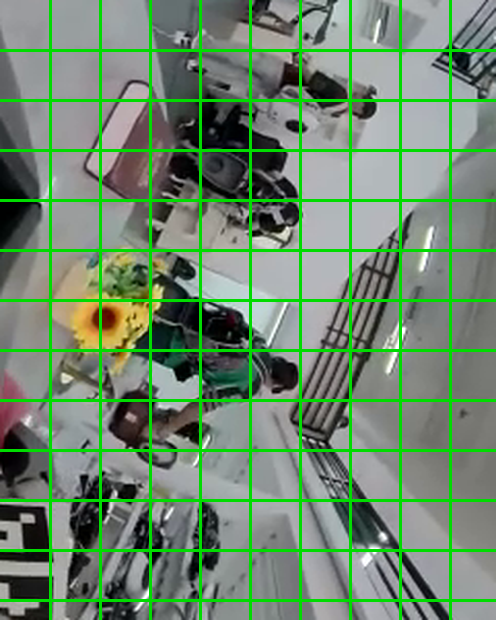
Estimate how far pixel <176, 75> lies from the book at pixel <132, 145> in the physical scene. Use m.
2.26
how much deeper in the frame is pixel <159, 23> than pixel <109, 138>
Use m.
0.97
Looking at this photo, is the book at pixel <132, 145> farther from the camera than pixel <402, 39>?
no
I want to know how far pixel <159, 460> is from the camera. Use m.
2.03
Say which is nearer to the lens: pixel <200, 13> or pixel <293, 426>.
pixel <200, 13>
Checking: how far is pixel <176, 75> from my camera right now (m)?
1.94
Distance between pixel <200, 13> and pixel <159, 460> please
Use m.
3.34
